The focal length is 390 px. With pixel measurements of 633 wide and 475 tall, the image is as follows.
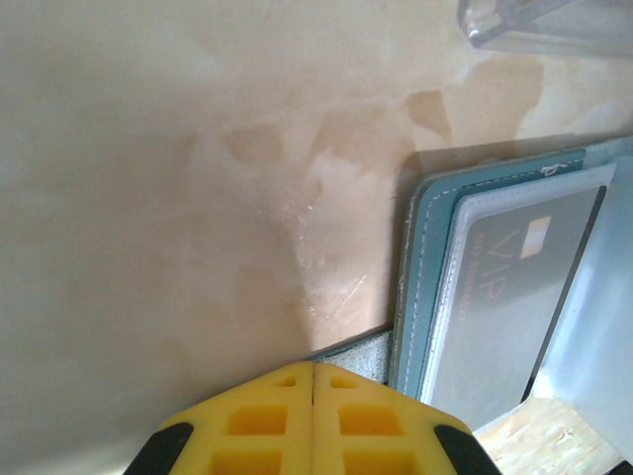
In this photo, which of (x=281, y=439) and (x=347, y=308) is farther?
(x=347, y=308)

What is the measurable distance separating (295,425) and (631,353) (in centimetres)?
12.1

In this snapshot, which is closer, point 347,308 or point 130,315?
point 130,315

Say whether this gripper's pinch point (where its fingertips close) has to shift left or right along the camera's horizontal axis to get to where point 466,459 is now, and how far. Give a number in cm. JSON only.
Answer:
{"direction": "right", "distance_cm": 2.2}

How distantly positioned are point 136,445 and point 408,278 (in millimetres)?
69

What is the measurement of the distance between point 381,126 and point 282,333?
48 millimetres

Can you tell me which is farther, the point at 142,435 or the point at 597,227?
the point at 597,227

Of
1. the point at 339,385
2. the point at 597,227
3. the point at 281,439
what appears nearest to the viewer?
the point at 281,439

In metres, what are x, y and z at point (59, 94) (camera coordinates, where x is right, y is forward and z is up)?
(-0.033, 0.050, 0.019)

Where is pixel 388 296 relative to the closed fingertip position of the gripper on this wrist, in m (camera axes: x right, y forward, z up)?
(0.019, 0.003, 0.021)

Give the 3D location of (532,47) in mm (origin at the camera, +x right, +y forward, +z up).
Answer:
(49, 84, 42)

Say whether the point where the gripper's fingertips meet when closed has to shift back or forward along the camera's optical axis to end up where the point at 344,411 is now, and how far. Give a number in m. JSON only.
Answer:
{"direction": "back", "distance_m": 0.022}

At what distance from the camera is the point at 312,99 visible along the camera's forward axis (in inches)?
2.61

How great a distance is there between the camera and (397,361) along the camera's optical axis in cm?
10.1

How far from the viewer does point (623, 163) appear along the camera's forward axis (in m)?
0.112

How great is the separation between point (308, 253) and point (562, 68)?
0.075 meters

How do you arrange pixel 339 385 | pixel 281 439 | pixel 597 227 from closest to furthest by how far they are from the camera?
pixel 281 439 → pixel 339 385 → pixel 597 227

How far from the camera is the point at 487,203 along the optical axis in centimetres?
8.8

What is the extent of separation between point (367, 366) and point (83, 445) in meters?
0.065

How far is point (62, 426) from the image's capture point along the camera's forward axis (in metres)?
0.071

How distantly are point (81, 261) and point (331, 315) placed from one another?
0.172 ft

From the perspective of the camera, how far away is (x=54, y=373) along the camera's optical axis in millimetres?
66

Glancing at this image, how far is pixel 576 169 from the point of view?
103 millimetres

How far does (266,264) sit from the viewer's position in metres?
0.076

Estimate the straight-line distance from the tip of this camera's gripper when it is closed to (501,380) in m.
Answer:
0.076

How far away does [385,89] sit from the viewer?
0.072 metres

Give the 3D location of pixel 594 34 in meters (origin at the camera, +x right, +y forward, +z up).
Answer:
(0.067, 0.091, 0.049)
